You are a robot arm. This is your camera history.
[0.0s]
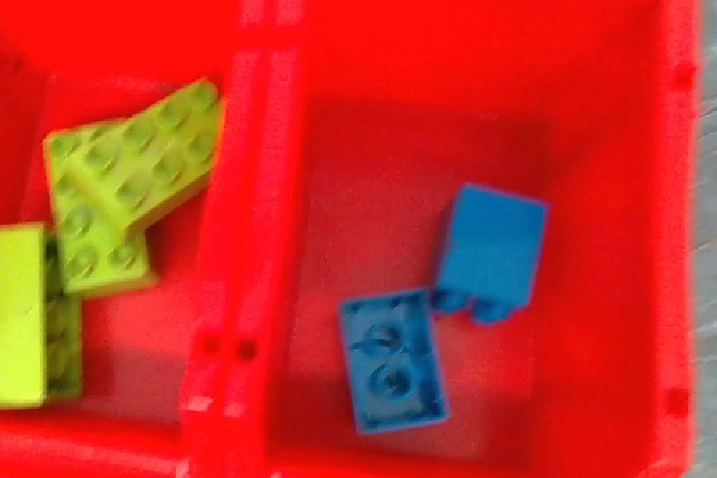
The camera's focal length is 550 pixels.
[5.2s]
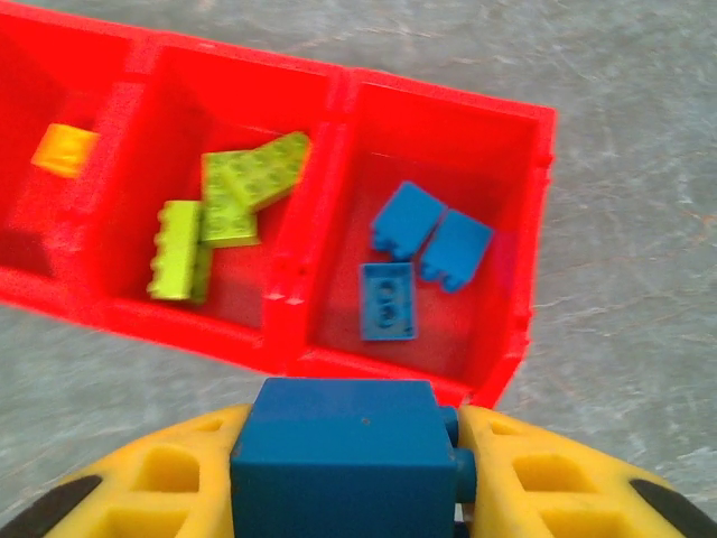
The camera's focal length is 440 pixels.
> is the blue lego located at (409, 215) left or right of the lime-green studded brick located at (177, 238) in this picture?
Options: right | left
right
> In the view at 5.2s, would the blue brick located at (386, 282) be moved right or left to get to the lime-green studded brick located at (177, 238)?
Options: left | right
left
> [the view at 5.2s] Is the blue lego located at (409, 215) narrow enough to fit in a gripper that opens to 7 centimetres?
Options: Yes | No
Yes
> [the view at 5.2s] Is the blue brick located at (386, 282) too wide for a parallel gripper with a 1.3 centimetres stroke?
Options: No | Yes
Yes
